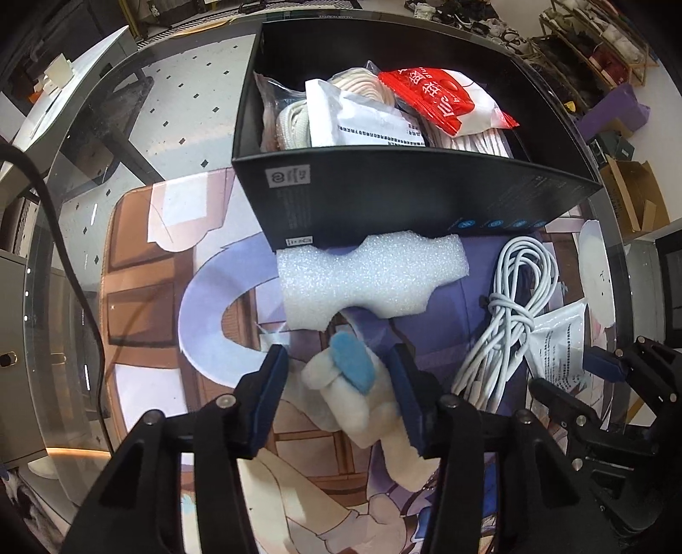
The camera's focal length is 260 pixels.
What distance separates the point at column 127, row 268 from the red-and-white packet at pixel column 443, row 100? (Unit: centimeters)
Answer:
20.6
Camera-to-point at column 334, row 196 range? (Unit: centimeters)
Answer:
8.5
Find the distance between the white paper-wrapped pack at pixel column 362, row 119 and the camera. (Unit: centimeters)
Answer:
11.3
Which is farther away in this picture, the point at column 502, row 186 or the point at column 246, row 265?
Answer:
point at column 246, row 265
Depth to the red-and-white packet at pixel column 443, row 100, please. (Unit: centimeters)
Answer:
10.2
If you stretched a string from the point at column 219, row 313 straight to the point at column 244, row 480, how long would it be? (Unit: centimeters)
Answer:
9.9
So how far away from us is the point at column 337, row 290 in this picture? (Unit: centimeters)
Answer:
11.3
